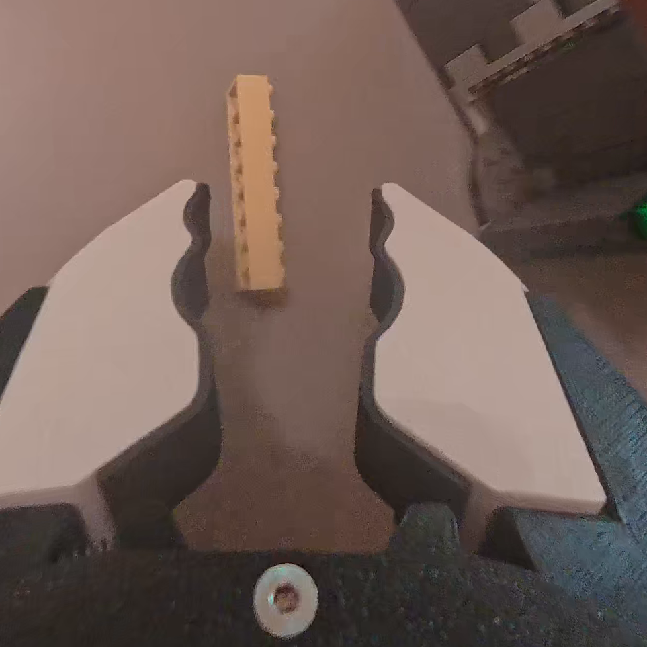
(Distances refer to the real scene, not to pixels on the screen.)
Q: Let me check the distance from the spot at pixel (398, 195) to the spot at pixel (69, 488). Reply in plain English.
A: 85 mm
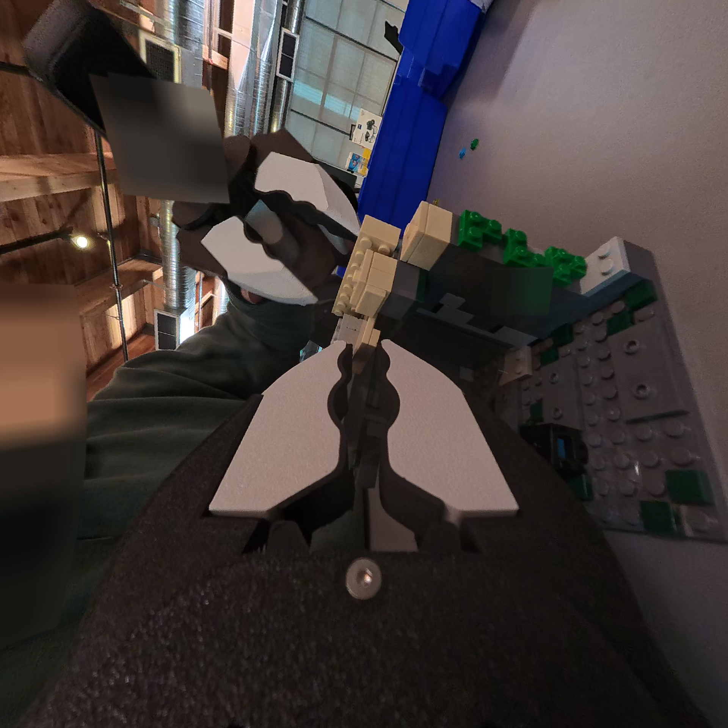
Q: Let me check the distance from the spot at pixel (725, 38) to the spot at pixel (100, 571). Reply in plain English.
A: 477 mm
